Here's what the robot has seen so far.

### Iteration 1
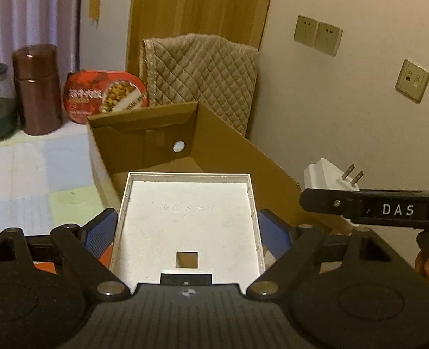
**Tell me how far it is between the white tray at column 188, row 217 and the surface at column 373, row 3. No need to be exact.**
Roughly 76 centimetres

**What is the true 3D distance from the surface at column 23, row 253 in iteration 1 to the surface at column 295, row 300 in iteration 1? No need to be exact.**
Roughly 8 centimetres

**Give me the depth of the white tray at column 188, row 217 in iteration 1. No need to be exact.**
Roughly 15 centimetres


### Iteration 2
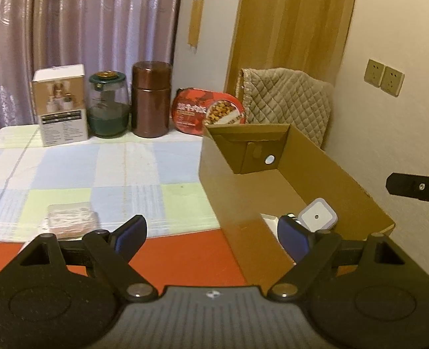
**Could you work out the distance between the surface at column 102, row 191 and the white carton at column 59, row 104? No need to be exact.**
Roughly 25 centimetres

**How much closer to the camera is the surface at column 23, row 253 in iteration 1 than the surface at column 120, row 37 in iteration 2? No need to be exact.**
114 centimetres

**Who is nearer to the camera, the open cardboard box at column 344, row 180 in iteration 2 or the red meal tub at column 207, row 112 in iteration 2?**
The open cardboard box

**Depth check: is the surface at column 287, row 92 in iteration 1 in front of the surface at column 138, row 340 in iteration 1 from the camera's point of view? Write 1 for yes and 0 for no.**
0

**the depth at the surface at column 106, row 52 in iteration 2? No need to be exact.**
Roughly 123 centimetres

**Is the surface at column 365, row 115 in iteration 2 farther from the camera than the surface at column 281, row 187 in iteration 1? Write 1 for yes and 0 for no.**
1

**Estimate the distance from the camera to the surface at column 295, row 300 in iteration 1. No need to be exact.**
Roughly 6 centimetres

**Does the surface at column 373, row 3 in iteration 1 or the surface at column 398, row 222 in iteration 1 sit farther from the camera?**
The surface at column 373, row 3 in iteration 1

